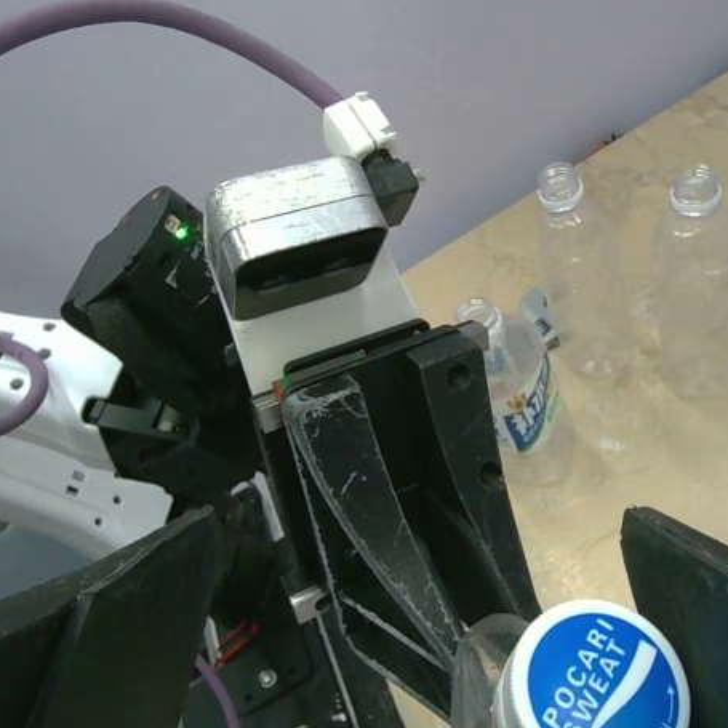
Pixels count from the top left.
Relative to the blue-and-white bottle cap seen at (596, 677), does the labelled bottle seen at (700, 253) belong to the foreground or the background of the shot?
(A) the background
(B) the foreground
A

Scanning upward from the bottom edge of the image, which of the labelled bottle seen at (700, 253) or the blue-and-white bottle cap seen at (596, 677) do you hit last?
(A) the blue-and-white bottle cap
(B) the labelled bottle
B

If a function returns true when its first argument is nearer the camera, does `check(the blue-and-white bottle cap seen at (596, 677), the labelled bottle seen at (700, 253))` return true?
(A) yes
(B) no
A

Say someone nudges the labelled bottle seen at (700, 253) straight away from the middle of the picture. Would it slide left or right?
(A) right
(B) left
A

If each half of the frame held a separate inventory, which half's inventory, left or right, would contain the labelled bottle seen at (700, 253)?
(A) right
(B) left
A

